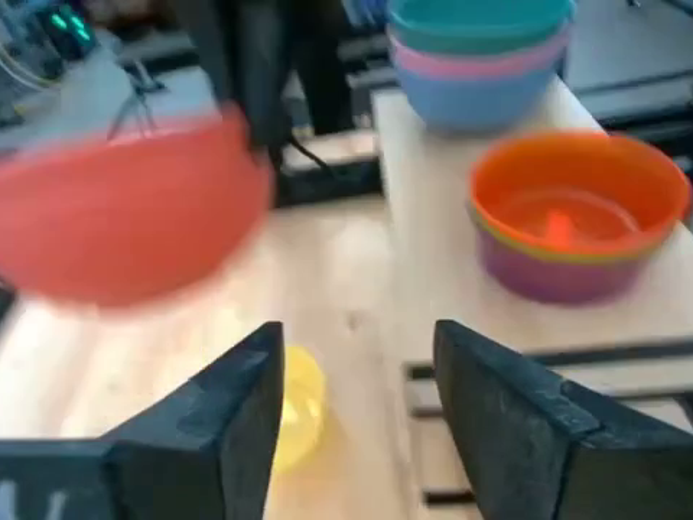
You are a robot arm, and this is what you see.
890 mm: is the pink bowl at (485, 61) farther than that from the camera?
No
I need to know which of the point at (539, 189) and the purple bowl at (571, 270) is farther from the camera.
point at (539, 189)
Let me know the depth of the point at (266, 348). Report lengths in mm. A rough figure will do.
86
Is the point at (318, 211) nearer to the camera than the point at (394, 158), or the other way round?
point at (394, 158)
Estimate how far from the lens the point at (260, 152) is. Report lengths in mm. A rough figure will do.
193
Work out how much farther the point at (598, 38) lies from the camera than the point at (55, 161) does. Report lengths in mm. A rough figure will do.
2427
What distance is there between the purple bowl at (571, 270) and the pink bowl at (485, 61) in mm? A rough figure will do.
190
